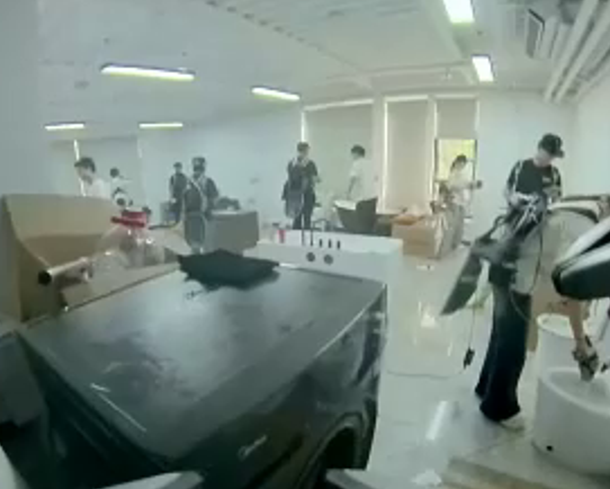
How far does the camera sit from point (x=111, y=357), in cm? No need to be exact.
43 cm

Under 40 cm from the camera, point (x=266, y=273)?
No

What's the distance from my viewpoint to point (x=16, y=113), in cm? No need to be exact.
113 cm

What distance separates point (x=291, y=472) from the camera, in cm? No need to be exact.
42 cm

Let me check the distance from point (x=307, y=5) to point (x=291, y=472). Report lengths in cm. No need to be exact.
342 cm

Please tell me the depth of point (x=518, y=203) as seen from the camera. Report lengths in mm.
1584 mm

